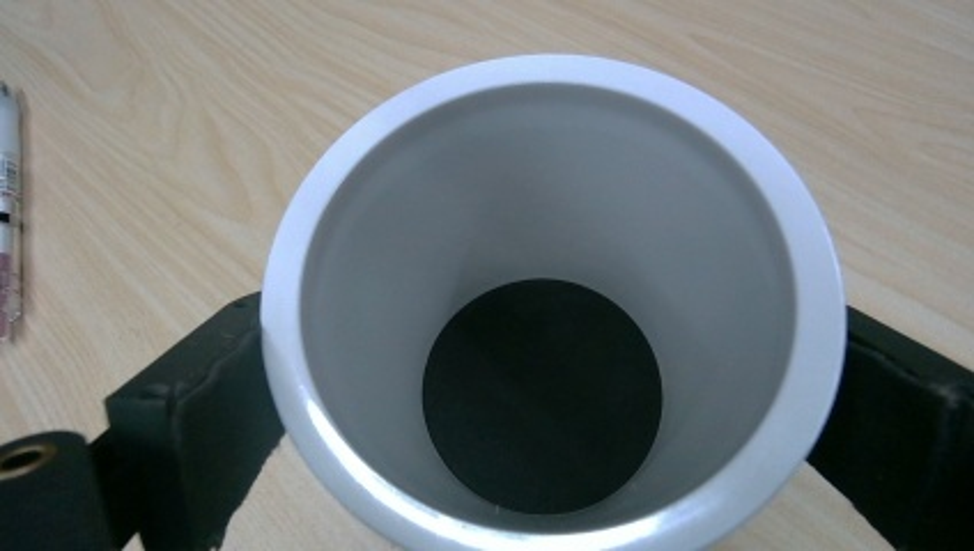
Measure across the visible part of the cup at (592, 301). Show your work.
Physical size ≈ 8.2 cm
Endpoints: (263, 301), (844, 301)
Size in pixels = 844 − 263 = 581 px
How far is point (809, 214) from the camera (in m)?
0.07
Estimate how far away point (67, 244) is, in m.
0.20
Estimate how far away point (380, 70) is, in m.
0.23
